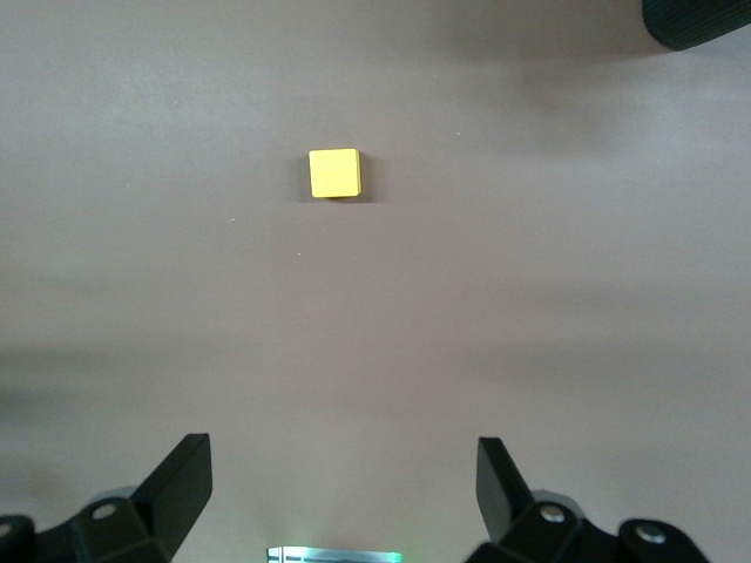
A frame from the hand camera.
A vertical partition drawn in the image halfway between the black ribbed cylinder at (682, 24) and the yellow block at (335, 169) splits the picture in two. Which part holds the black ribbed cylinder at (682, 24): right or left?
right
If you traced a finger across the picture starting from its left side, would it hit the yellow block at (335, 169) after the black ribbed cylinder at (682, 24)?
no
